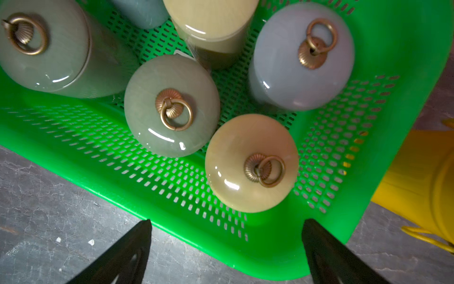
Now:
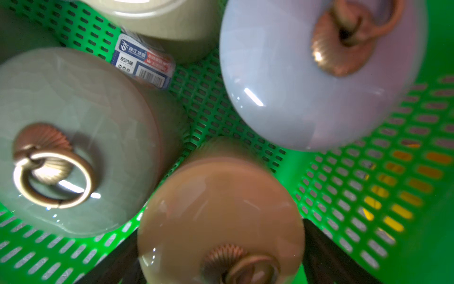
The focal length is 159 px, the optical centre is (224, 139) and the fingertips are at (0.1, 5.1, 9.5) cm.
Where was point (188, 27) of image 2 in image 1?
[231, 47]
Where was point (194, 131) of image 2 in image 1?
[223, 112]
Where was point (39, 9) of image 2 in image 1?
[123, 33]
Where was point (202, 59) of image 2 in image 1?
[229, 67]
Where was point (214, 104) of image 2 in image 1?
[236, 98]
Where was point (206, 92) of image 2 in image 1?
[231, 89]
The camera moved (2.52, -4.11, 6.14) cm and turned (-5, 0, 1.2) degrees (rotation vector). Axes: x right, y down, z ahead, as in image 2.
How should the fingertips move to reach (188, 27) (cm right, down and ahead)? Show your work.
Match in image 1: (231, 47)
Lens distortion: small
Corrected for the turn = (231, 47) rotated by (5, 0, -1.2) degrees = (229, 27)
Parallax in x = 229 − 188 = 41 px
Pixels from centre = 229 − 224 = 5 px
Depth = (focal length × move right − pixels from centre × move ahead) / parallax = (159 × 2.52 − 5 × 6.14) / 41 = (400.68 − 30.7) / 41 = 369.98 / 41 = 9.0 cm
Right of the camera ≈ -2.0 cm
Down from the camera ≈ -5.9 cm
From the fingertips = (right, down, depth) − fingertips = (-2.0, -5.9, 9.0) − (0.1, 5.1, 9.5) = (-2.1, -11.0, -0.5) cm
If I closed now, would that point be between the fingertips? no
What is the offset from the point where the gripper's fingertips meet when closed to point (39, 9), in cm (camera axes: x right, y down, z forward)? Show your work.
Match in image 1: (123, 33)
Lens distortion: small
Corrected for the turn = (123, 33) rotated by (5, 0, -1.2) degrees = (114, 14)
Parallax in x = 114 − 39 = 75 px
Pixels from centre = 114 − 224 = -110 px
Depth = (focal length × move right − pixels from centre × move ahead) / parallax = (159 × 2.52 − (-110) × 6.14) / 75 = (400.68 − (-675.4)) / 75 = 1076.08 / 75 = 14.3 cm
Right of the camera ≈ -16.7 cm
Down from the camera ≈ -10.8 cm
From the fingertips = (right, down, depth) − fingertips = (-16.7, -10.8, 14.3) − (0.1, 5.1, 9.5) = (-16.8, -15.9, 4.8) cm
If I closed now, would that point be between the fingertips? no
